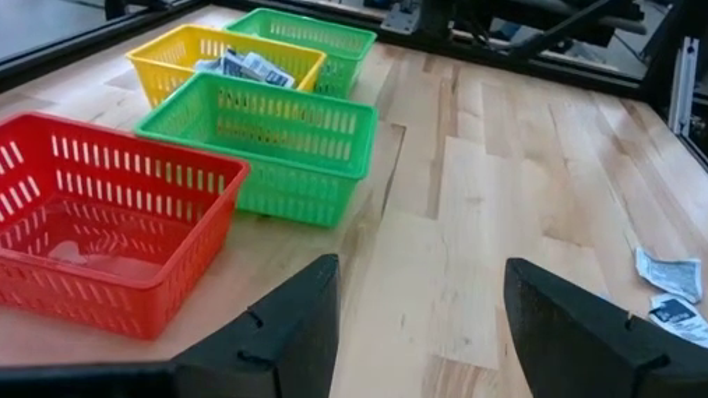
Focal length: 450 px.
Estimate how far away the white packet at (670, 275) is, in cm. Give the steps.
Real size ≈ 5.4 cm
Edges: (637, 269), (701, 282)
Size in pixels = √((701 − 637)² + (282 − 269)²) = 65 px
Depth = focal length × real size ÷ size in pixels = 450 × 5.4 ÷ 65 = 37.4 cm
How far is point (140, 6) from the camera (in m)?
0.649
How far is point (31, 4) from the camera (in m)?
2.457
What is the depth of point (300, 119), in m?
0.395
